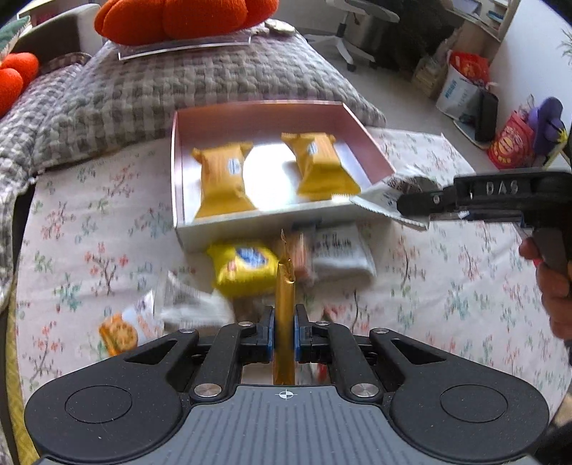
Looking at this photo, what's the depth of point [146, 245]? (Unit: m) Answer in a sentence. -> Point [146, 245] sits about 0.247 metres away.
please estimate depth for the yellow packet at [246, 264]
(Unit: m) Answer in a sentence. If something is missing from the image, reply none. -> It's 0.206 metres away.
Locate a flowered cloth with one point. If something is missing from the image, reply none. -> [447, 287]
Okay, point [351, 270] versus point [292, 195]: which one's closer to the camera? Answer in a sentence. -> That's point [351, 270].
Depth to the white packet at [340, 250], please. (Unit: m) Tell me briefly. If something is missing from the image, reply none. -> 0.261 metres.
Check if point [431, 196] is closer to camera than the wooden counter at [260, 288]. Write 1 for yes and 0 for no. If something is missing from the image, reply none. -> none
